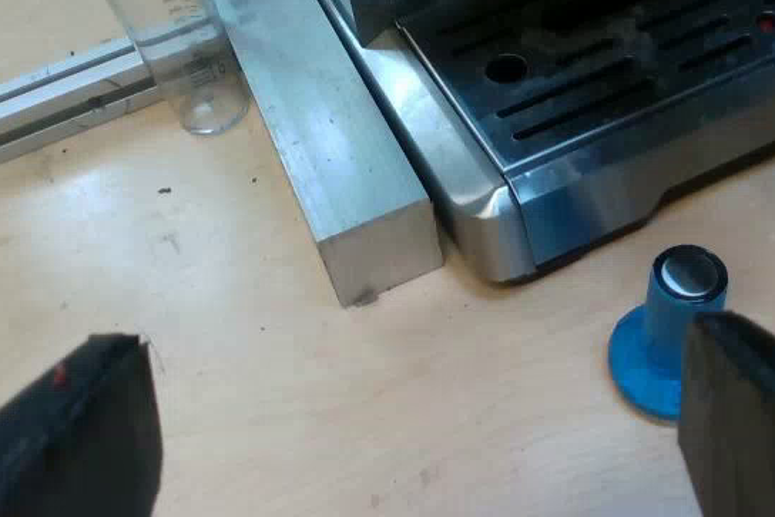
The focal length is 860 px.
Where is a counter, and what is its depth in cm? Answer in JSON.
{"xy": [242, 332], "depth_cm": 39.4}
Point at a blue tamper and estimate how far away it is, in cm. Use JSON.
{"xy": [670, 325], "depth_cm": 30.3}
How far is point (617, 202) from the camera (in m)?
0.36
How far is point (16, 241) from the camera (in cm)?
45.4
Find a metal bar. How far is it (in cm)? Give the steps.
Position in the image: (299, 104)
Edges: (243, 73), (335, 34)
Size in the image = sqrt((335 - 243)^2 + (73 - 34)^2) = 100 px
Actual size: about 5.0 cm
Distance = focal length * actual size / size in the image = 860 * 5.0 / 100 = 43.0 cm
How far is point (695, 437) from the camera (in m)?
0.12
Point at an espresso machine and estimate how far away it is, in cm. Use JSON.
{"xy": [613, 47], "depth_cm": 38.9}
